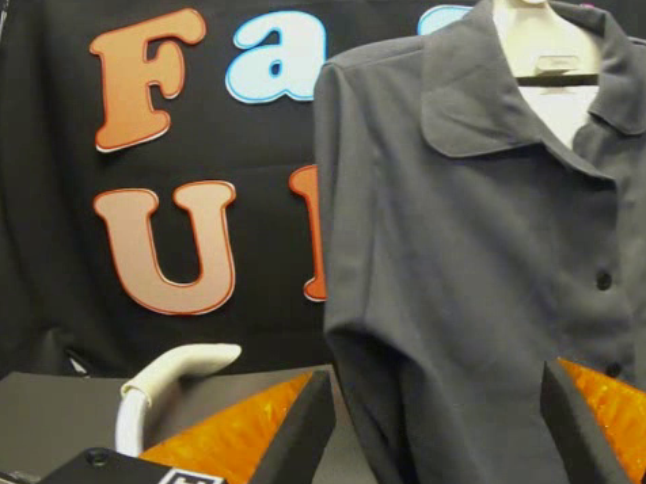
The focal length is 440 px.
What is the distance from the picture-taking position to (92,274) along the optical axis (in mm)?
1036

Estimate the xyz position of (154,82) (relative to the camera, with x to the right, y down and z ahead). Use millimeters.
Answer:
(-419, -406, 933)

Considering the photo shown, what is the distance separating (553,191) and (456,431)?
233 mm

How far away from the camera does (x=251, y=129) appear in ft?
3.11

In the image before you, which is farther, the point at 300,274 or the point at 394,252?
the point at 300,274

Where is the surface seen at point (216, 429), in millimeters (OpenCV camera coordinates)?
(-33, 61, 114)

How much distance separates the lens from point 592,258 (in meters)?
0.32

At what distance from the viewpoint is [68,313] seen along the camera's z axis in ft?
3.43

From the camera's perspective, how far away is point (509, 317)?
1.044ft

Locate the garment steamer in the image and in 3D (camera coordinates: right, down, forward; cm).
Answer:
[166,376], at (-20.3, 19.2, 51.0)

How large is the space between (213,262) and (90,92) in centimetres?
56.9

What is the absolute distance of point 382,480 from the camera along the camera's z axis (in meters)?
0.33

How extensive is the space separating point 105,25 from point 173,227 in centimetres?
62.1

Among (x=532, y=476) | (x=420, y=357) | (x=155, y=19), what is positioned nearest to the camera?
(x=420, y=357)

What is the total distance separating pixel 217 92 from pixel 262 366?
0.73 m

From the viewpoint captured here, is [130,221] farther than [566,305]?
Yes

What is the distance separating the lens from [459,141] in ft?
1.03

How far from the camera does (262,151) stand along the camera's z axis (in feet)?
3.13

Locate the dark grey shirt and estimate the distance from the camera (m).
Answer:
[529, 258], 0.318 m

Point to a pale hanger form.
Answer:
[532, 27]

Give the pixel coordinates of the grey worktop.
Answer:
[21,427]
